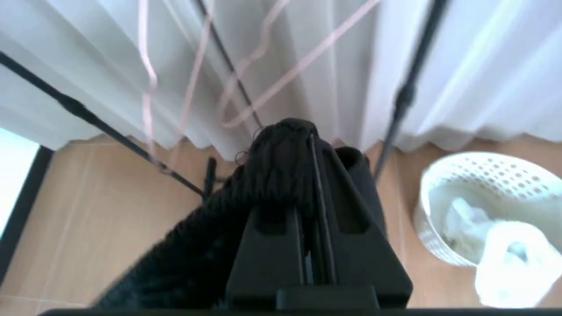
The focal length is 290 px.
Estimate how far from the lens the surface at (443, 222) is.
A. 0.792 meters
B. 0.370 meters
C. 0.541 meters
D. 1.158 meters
D
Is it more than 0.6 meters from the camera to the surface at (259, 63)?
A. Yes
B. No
A
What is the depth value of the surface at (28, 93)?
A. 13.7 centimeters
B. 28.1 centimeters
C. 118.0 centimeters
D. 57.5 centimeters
C
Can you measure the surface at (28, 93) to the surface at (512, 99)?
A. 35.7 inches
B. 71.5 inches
B
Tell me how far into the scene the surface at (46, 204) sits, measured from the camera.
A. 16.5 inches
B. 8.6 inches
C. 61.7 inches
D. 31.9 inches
C
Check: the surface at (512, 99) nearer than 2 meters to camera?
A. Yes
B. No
A
